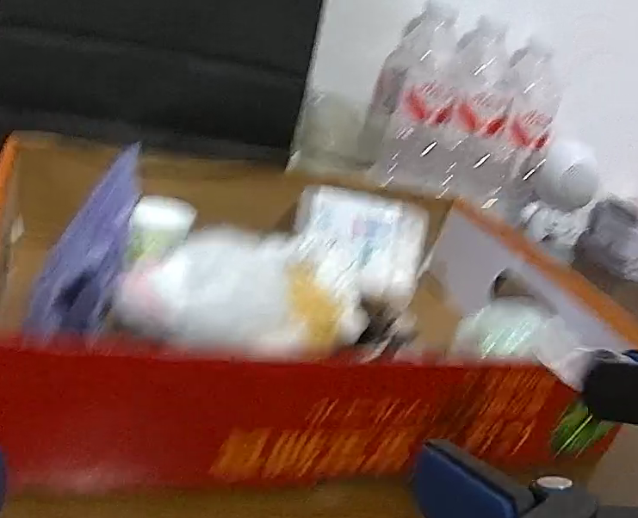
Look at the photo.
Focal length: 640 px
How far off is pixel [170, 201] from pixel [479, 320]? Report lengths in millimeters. 207 millimeters
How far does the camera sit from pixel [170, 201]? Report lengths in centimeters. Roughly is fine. 41 centimeters
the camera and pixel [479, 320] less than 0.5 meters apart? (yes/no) yes
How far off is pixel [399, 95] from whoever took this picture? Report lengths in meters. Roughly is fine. 0.60 meters
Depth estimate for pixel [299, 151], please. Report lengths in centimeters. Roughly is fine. 60 centimeters
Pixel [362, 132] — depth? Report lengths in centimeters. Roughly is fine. 64 centimeters
